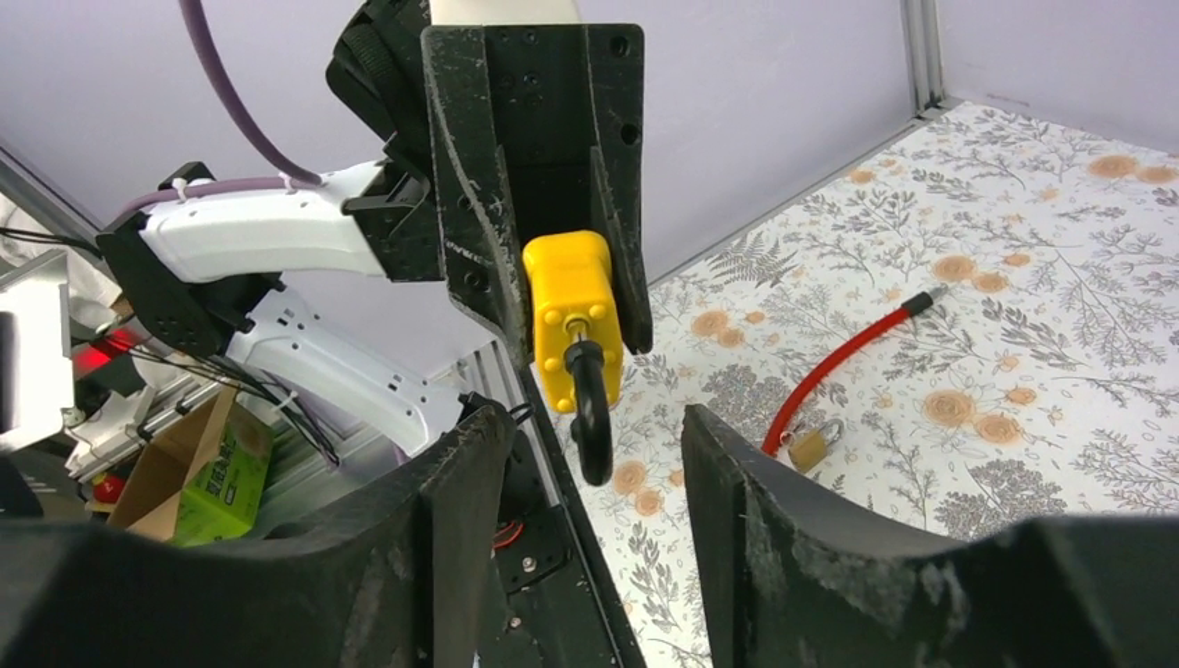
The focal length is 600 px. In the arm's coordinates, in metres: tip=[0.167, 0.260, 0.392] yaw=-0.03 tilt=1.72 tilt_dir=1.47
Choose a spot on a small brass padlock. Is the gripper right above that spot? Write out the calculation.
Small brass padlock: at (807, 448)
Spot straight below the gripper: (591, 414)
Gap right in the image ≈ 0.037 m
Gap up in the image ≈ 0.240 m, after correcting for the viewing angle (in raw pixels, the point is below the landing spot)
Image right, in the arm's axes = (cos(yaw), sin(yaw)) = (cos(-0.03), sin(-0.03)) = (1.000, -0.030)
Image up, in the arm's axes = (-sin(yaw), cos(yaw)) = (0.030, 1.000)
Move = gap right * image right + gap up * image up = 0.037 * (1.000, -0.030) + 0.240 * (0.030, 1.000) = (0.044, 0.239) m
New position = tip + move = (0.167, 0.260) + (0.044, 0.239) = (0.211, 0.499) m
Distance to move = sqrt(0.044^2 + 0.239^2) = 0.243 m
Lined up (within 0.02 m)? 0.243 >= 0.02, so no
